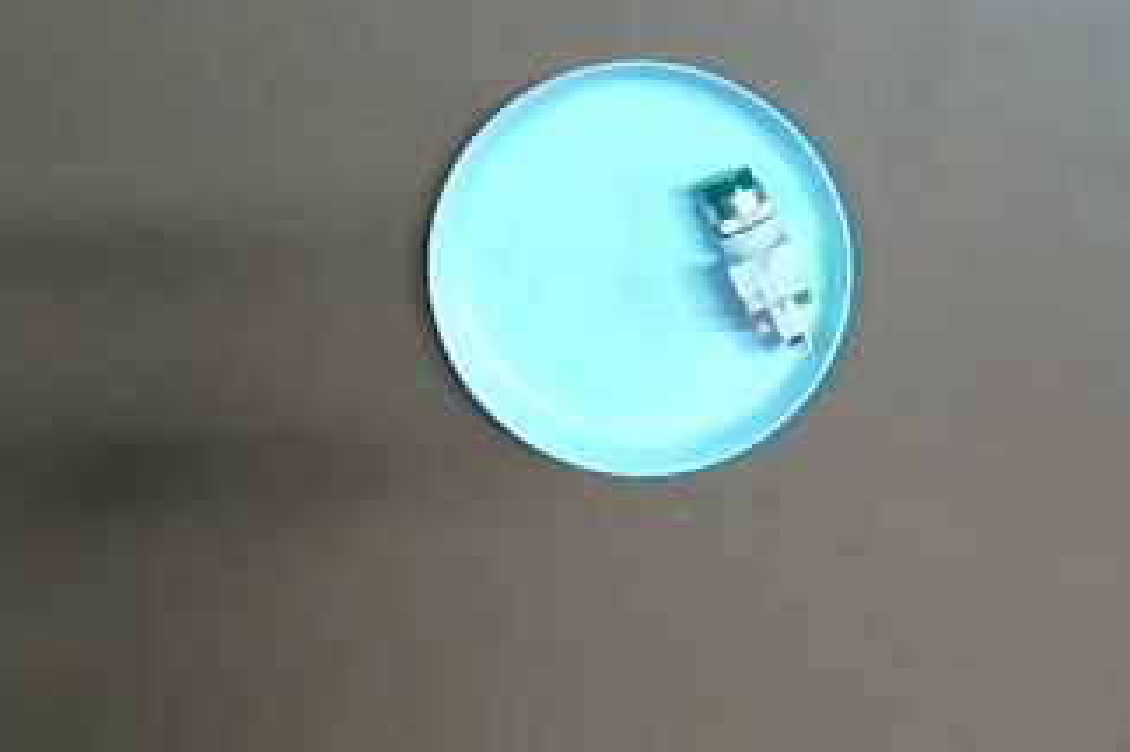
**Would a ruler show the light blue plate at column 599, row 337 as wider than 0.4 meters? Answer yes or no.**
no

**How far apart, point to point, are the small white-and-green component at column 760, row 260 and the light blue plate at column 599, row 337?**
0.087 meters

